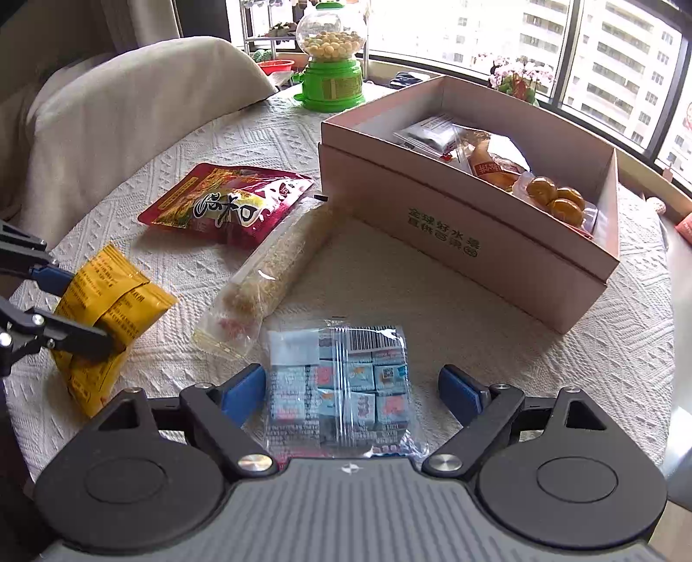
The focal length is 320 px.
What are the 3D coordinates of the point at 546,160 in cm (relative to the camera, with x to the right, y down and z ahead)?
(20.2, -13.6, 27.0)

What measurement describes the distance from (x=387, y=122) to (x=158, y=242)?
22.5 cm

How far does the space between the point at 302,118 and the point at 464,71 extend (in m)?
1.842

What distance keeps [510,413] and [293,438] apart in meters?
0.087

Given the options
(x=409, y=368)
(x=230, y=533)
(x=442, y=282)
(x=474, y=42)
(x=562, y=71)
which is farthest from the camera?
(x=474, y=42)

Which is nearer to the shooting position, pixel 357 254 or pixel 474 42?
pixel 357 254

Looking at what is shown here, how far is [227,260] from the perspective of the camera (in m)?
0.219

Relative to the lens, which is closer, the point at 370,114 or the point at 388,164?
the point at 388,164

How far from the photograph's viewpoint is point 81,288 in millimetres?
142

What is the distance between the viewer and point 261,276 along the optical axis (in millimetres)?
190

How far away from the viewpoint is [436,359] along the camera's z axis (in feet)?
0.567

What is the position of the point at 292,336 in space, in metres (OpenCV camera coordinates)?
(-0.029, 0.022, 0.156)

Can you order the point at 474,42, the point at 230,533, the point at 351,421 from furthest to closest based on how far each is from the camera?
the point at 474,42, the point at 351,421, the point at 230,533

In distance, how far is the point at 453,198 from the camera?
0.577 feet

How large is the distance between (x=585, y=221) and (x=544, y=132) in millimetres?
112

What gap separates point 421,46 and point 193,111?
212.1 cm

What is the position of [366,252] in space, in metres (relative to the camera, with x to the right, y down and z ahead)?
(0.010, -0.027, 0.222)

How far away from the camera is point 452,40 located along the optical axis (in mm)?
1555

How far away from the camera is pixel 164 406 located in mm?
76

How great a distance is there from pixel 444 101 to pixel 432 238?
21.6 centimetres

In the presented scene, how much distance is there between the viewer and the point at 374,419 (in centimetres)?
12.5

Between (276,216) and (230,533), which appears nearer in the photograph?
(230,533)

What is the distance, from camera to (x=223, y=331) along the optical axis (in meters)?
0.169
